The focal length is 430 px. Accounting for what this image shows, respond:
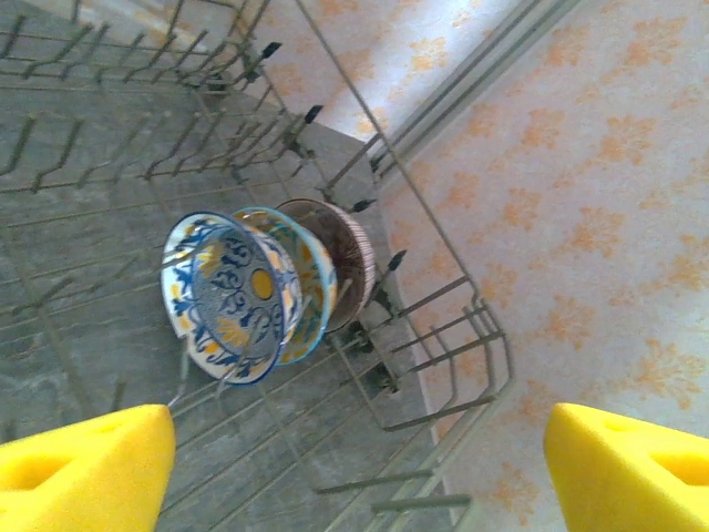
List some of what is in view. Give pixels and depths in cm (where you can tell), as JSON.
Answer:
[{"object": "marbled table", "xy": [67, 188], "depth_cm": 35.5}, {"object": "dish rack", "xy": [443, 237]}, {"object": "blue-rimmed bowl", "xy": [312, 280], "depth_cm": 30.4}, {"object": "blue-and-white bowl", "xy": [227, 293], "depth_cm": 34.2}, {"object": "dark ribbed bowl", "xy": [355, 249], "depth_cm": 32.9}]

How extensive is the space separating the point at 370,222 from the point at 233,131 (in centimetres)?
20.4

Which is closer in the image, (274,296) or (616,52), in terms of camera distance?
(274,296)

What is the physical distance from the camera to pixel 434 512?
42.2 cm

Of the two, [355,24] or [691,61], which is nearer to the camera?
[691,61]

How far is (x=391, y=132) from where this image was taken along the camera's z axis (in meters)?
0.660

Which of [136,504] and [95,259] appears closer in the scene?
[136,504]

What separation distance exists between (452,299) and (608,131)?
25.6 cm

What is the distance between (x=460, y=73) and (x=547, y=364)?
379 millimetres

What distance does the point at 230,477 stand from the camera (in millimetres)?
326

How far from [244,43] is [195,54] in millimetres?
69

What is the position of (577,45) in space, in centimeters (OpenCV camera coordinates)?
(24.2, -24.0, 47.5)

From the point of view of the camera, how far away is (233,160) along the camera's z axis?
1.563 ft

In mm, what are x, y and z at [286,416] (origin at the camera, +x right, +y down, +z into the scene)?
(-63, 134, 376)

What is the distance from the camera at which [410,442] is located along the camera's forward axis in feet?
1.428

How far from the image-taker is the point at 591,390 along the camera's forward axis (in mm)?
409

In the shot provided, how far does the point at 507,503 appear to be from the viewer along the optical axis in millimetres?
454

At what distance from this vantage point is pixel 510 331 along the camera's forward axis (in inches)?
19.16
